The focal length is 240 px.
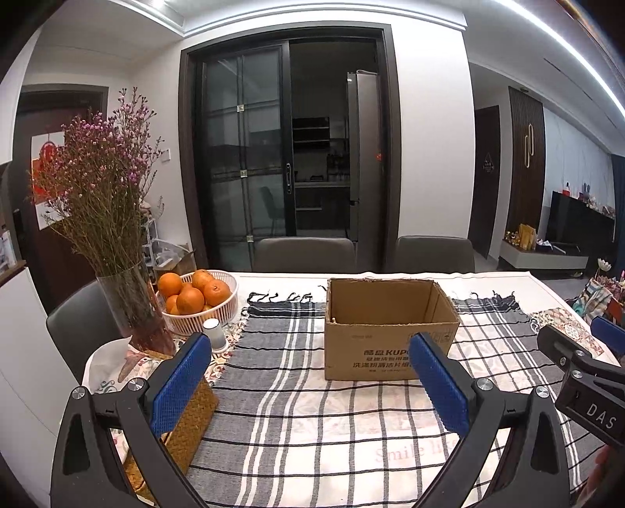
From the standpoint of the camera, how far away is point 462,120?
1.21 meters

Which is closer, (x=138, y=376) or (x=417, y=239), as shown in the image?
(x=138, y=376)

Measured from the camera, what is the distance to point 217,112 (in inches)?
56.48

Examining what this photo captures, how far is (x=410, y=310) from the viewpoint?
1.653 feet

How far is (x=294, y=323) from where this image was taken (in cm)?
60.6

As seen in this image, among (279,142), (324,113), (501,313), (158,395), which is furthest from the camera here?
(324,113)

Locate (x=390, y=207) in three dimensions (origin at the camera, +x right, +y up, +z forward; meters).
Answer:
(0.552, 0.398, 1.542)

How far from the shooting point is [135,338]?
0.40 meters

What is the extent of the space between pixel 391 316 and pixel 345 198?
10.349 ft

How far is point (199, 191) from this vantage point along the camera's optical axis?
1710 millimetres

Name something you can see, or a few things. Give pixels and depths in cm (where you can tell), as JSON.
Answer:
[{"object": "open brown cardboard box", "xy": [391, 335], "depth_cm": 36.1}, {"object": "woven box", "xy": [184, 425], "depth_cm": 26.2}, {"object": "plaid tablecloth", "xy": [297, 406], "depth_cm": 37.8}, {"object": "small white cup", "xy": [213, 334]}]

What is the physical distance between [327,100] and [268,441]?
3838mm

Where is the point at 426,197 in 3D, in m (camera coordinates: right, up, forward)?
(0.805, 0.472, 1.477)

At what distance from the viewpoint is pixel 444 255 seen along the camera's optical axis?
860mm

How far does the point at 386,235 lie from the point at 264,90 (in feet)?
4.55

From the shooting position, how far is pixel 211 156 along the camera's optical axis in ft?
5.20

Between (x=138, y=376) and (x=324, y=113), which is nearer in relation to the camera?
(x=138, y=376)

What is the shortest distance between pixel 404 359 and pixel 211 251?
1868mm
